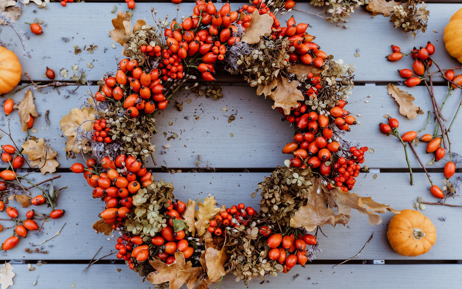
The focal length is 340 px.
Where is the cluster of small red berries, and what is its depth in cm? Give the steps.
Location: (231, 218)
Edge pixels: (208, 230), (253, 208)
Apparent size = √((253 − 208)² + (230 − 208)²) = 50 px
True size ≈ 7.3 cm
Depth = focal length × true size / apparent size = 340 × 7.3 / 50 = 49.6 cm
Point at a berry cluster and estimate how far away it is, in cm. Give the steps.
Location: (288, 248)
Edge pixels: (260, 234), (307, 254)
Apparent size = √((307 − 260)² + (254 − 234)²) = 51 px
True size ≈ 7.5 cm
Depth = focal length × true size / apparent size = 340 × 7.5 / 51 = 50.0 cm
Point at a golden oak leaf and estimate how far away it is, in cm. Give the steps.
Location: (316, 210)
Edge pixels: (290, 220), (348, 215)
Apparent size = √((348 − 290)² + (220 − 215)²) = 58 px
True size ≈ 8.4 cm
Depth = focal length × true size / apparent size = 340 × 8.4 / 58 = 49.2 cm
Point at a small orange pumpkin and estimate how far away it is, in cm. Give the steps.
Location: (411, 233)
Edge pixels: (388, 224), (434, 242)
Apparent size = √((434 − 388)² + (242 − 224)²) = 49 px
True size ≈ 7.9 cm
Depth = focal length × true size / apparent size = 340 × 7.9 / 49 = 54.8 cm
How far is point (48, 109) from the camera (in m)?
0.607
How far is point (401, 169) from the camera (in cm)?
59.9
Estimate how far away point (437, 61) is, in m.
0.610
